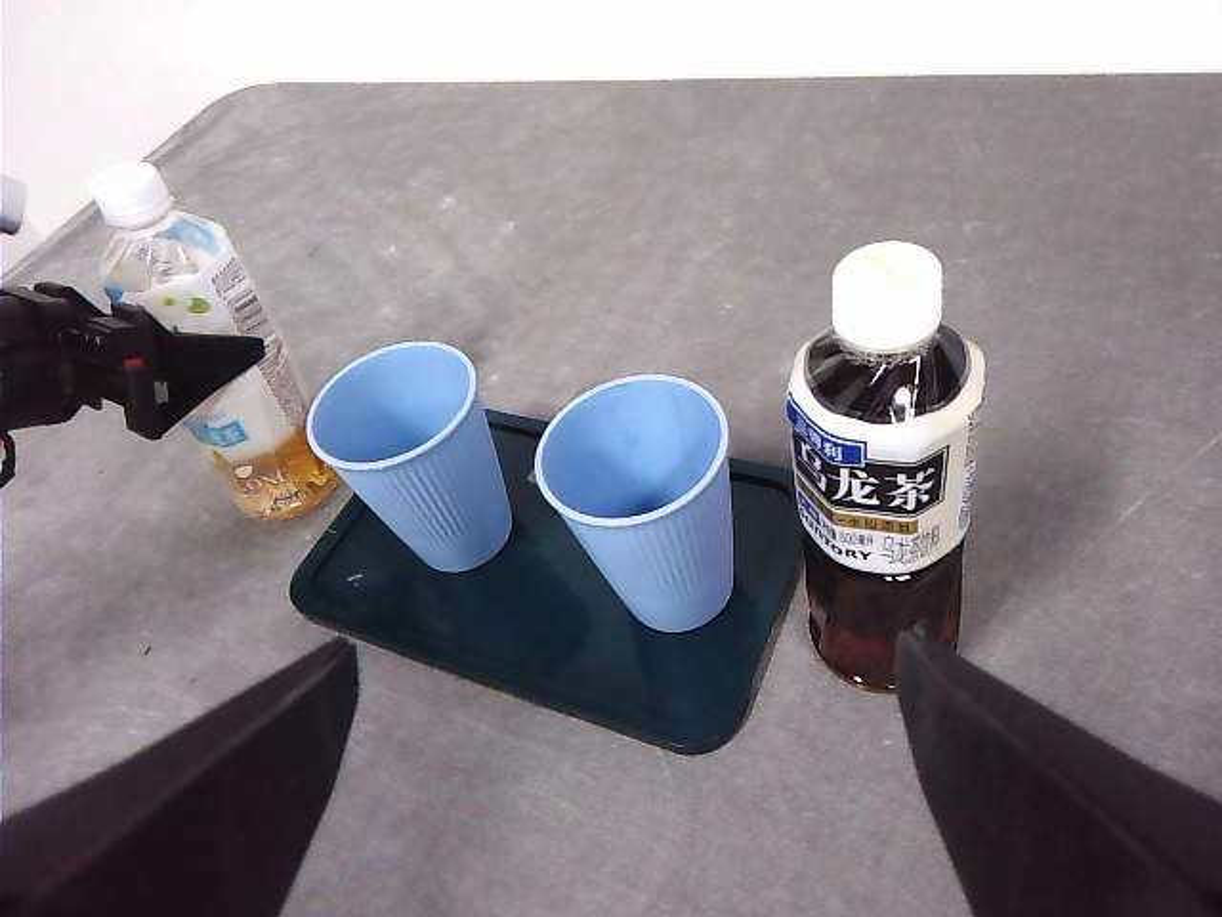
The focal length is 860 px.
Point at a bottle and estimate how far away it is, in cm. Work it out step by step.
Location: (888, 386)
Opposite edges: (793, 455), (973, 474)
Span in the image = √((973 − 793)² + (474 − 455)²) = 181 px
Physical span ≈ 5.7 cm
Depth = focal length × physical span ÷ span in the image = 860 × 5.7 ÷ 181 = 27.1 cm
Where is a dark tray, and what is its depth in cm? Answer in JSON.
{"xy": [531, 625], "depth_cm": 43.3}
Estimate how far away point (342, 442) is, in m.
0.42
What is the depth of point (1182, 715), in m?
0.35
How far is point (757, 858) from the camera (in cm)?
34.6
